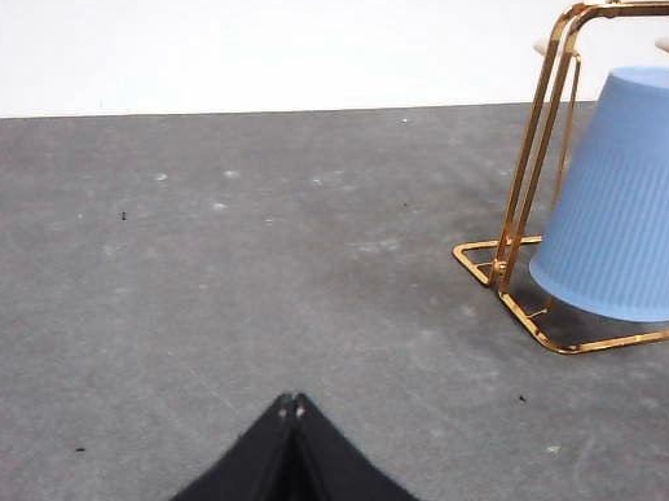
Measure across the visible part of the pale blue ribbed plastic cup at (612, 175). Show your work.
Real size ≈ 12.0 cm
Endpoints: (612, 70), (612, 316)
Apparent size = 316 − 70 = 246 px
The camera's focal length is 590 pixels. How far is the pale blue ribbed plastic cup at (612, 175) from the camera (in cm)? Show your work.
Distance from the camera = focal length × real size ÷ apparent size = 590 × 12.0 ÷ 246 = 28.8 cm
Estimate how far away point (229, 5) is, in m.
0.67
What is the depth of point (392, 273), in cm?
41.8
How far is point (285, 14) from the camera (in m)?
0.69
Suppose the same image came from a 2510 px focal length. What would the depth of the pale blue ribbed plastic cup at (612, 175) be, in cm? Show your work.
Distance from the camera = focal length × real size ÷ apparent size = 2510 × 12.0 ÷ 246 = 122.4 cm
